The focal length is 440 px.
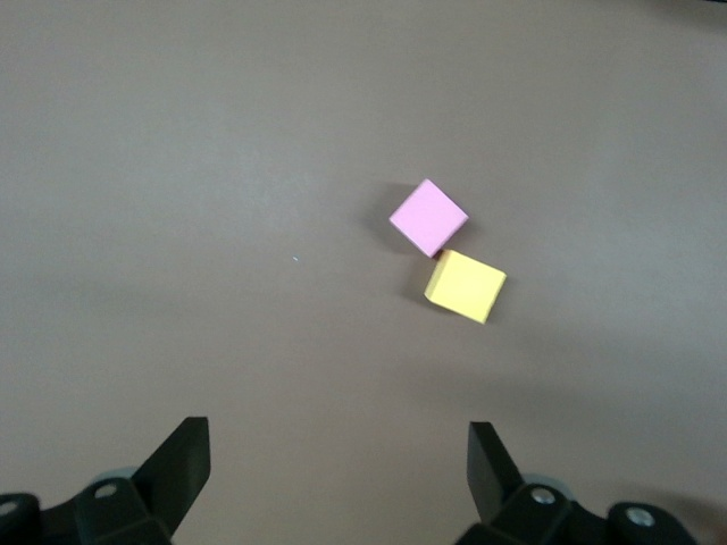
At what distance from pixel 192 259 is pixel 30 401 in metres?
0.288

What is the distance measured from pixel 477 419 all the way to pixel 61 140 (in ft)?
2.042

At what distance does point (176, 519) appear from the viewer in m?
0.125

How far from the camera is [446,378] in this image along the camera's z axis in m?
0.544

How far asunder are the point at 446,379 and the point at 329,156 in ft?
1.012

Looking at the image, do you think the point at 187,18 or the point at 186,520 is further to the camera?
the point at 186,520

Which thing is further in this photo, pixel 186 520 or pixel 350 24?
pixel 186 520

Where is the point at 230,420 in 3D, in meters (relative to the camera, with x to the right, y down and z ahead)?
(-0.174, 0.182, 0.558)

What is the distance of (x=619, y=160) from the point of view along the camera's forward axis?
20.39 inches

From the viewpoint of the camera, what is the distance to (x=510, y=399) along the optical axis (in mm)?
543

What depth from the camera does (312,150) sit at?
0.530m

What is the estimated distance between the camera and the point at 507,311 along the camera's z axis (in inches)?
21.09

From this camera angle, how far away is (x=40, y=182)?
54.6cm

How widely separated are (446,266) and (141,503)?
40.6cm

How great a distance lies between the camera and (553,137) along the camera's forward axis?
0.519 meters

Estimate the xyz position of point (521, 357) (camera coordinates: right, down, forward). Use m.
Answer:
(0.190, 0.098, 0.539)

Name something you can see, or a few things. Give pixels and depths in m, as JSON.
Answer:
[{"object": "yellow cube", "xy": [466, 285], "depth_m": 0.476}, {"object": "pink block", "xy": [428, 216], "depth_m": 0.468}]

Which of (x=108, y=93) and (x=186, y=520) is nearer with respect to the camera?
(x=108, y=93)
